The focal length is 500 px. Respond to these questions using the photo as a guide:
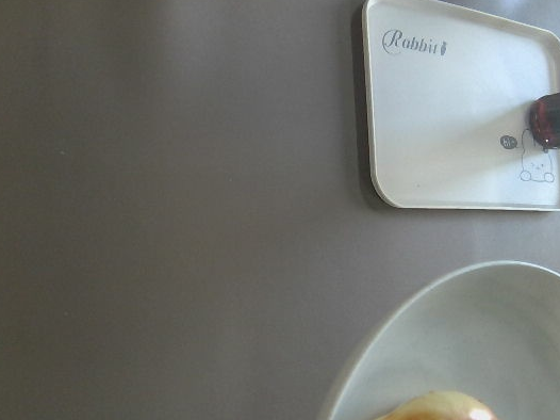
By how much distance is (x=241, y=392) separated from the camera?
39.4cm

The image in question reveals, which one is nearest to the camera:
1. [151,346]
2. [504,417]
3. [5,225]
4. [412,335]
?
[412,335]

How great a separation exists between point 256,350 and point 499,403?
216 millimetres

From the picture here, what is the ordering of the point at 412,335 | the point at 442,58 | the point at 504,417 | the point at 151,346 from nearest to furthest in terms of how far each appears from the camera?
1. the point at 412,335
2. the point at 504,417
3. the point at 151,346
4. the point at 442,58

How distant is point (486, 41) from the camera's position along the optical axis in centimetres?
58.0

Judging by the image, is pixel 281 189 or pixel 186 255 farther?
pixel 281 189

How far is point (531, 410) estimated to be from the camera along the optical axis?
234 millimetres

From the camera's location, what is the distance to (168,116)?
0.395 m

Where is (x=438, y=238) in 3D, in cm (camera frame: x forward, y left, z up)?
(51.2, -16.1, -2.9)

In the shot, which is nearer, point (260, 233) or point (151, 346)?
point (151, 346)

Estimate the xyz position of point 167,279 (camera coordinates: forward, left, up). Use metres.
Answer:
(0.378, 0.087, -0.054)

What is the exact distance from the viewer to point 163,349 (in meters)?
0.369

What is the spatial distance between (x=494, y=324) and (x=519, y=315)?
1.3 cm

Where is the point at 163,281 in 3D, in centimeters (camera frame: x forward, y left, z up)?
(37.6, 9.0, -5.5)

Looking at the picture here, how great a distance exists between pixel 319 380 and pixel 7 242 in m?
0.272

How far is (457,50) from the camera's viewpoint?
1.827ft

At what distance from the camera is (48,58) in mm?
358

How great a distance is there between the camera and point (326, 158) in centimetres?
46.0

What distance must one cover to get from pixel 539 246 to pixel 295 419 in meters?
0.358

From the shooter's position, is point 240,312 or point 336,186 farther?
point 336,186

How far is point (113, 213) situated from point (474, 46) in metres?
0.440

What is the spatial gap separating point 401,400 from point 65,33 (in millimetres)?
338

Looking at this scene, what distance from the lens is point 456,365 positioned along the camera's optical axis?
0.217 m
